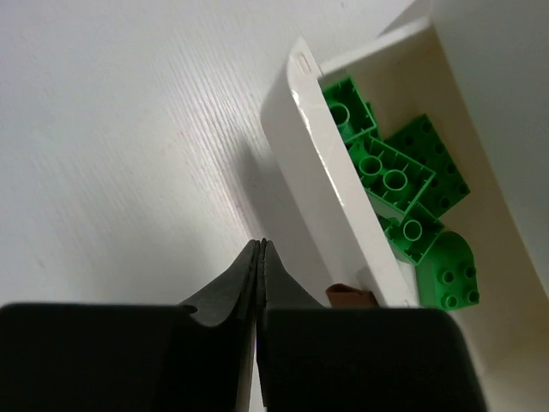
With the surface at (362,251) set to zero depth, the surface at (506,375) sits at 3.5 in.
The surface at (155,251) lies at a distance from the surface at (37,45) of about 7.2 in.
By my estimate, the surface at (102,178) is 10.5 in from the camera.
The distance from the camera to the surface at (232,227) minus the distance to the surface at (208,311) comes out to 8.5 in.
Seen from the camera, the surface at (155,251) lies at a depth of 10.9 in.
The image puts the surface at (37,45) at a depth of 10.1 in.
